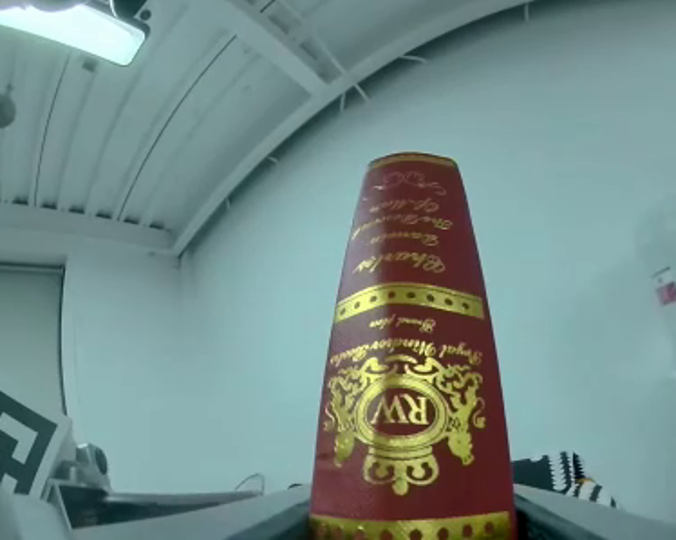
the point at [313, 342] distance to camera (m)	1.41
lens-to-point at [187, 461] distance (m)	2.23
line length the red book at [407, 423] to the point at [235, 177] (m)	2.22
